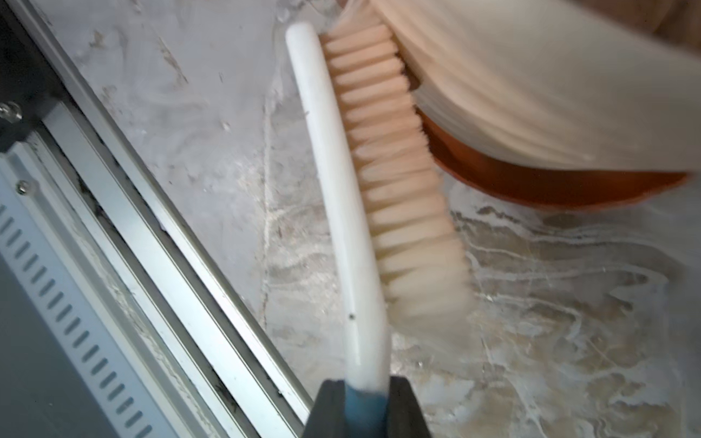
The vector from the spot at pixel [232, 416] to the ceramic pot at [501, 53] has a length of 0.273m.
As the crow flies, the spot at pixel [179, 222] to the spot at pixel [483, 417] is 0.229m.
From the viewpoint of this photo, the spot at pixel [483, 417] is 0.225m away.
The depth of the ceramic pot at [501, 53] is 0.060m.
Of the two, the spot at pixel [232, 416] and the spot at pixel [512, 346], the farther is the spot at pixel [232, 416].
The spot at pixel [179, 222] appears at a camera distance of 0.258m.
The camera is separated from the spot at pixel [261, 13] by 0.232m.
